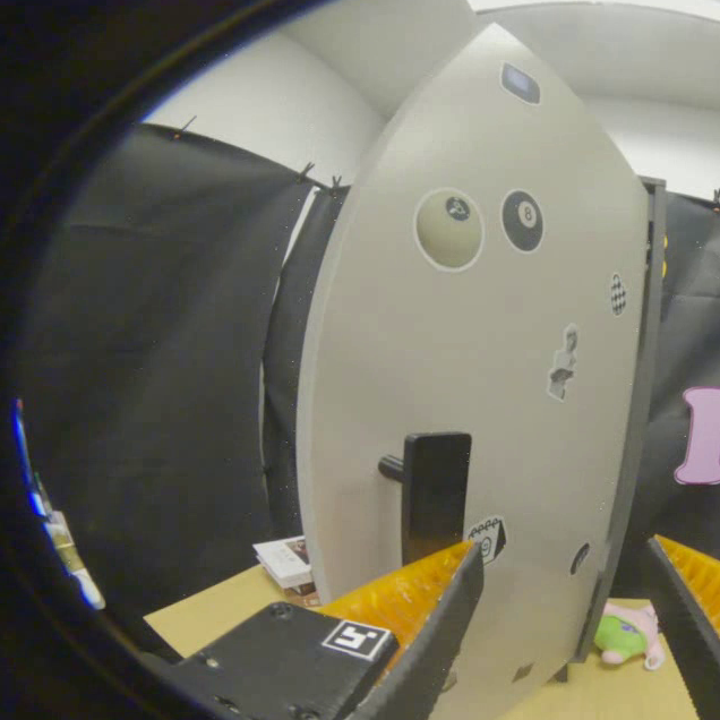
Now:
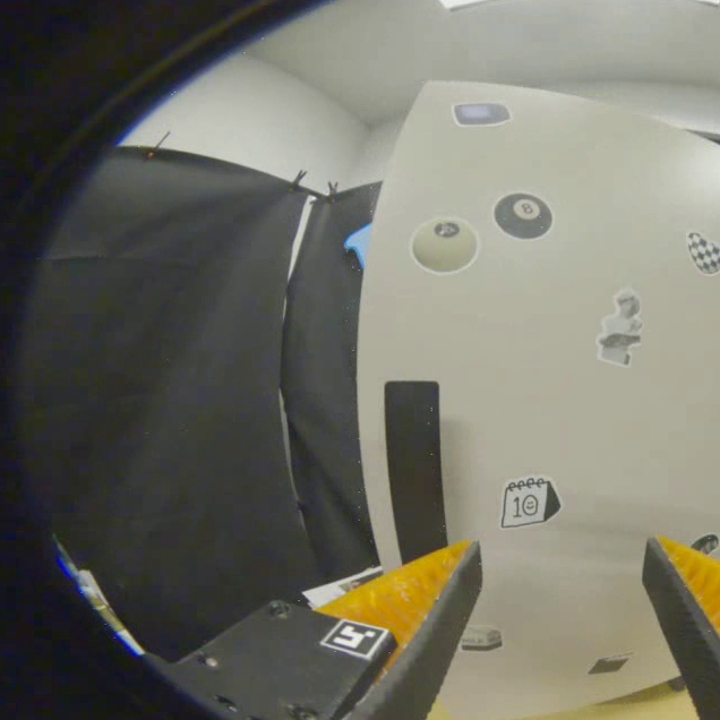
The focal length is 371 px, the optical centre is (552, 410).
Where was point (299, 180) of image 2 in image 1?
[307, 171]
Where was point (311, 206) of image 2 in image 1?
[314, 197]
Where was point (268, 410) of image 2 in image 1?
[248, 381]
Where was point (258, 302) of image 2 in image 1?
[254, 282]
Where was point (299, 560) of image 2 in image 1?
[258, 521]
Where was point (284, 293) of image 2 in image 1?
[277, 276]
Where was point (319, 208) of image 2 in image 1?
[321, 200]
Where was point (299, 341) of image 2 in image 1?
[284, 322]
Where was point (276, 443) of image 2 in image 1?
[251, 412]
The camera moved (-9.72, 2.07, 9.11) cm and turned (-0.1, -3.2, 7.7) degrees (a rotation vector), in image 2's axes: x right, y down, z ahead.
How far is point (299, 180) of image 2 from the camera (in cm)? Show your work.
Same point in image 1: (307, 171)
Lens distortion: too large to triangulate
Depth by eye ≈ 77.2 cm
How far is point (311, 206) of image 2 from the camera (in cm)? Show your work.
Same point in image 1: (314, 197)
Lens distortion: too large to triangulate
Depth by eye ≈ 88.1 cm
